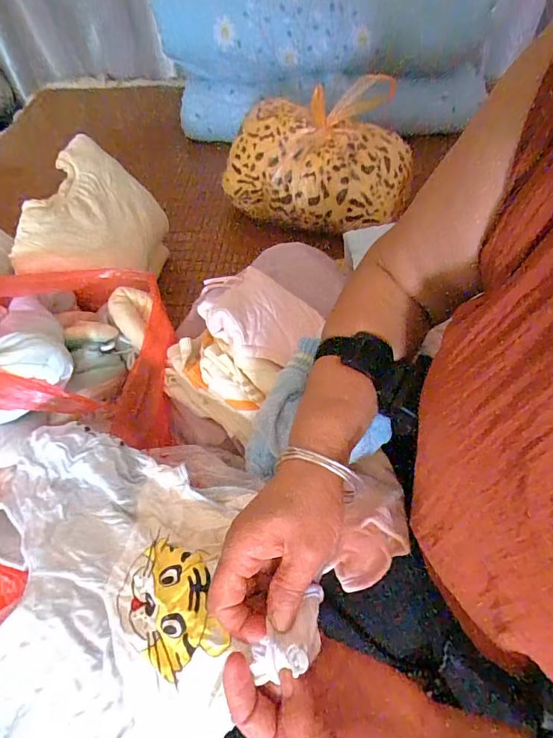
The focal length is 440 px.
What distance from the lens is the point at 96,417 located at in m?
0.498

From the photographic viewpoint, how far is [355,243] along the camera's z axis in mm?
631

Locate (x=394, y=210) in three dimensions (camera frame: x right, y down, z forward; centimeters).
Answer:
(21.8, -29.1, 80.0)

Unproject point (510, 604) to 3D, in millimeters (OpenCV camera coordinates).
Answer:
(136, 136, 247)

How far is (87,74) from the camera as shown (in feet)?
6.019

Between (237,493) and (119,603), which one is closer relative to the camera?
(119,603)

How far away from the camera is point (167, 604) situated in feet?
1.038

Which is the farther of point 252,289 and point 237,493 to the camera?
point 252,289

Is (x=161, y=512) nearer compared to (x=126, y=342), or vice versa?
(x=161, y=512)

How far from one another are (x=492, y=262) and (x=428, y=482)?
15.8 cm

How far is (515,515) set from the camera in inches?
8.75

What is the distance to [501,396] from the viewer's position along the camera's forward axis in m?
0.233

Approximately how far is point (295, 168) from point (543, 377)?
0.702 metres

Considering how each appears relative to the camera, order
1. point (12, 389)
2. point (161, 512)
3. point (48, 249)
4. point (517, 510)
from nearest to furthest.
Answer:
point (517, 510) < point (161, 512) < point (12, 389) < point (48, 249)

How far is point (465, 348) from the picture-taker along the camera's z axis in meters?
0.266

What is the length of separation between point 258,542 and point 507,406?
16.6 centimetres

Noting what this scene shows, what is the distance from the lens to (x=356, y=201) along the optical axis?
2.623ft

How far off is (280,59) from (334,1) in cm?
17.3

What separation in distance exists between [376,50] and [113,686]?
4.431 feet

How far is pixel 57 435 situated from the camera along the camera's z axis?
412mm

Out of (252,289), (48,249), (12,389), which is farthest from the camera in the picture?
(48,249)

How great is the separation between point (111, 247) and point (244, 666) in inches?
23.22

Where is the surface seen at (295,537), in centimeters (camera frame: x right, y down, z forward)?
(1.2, 10.4, 26.9)
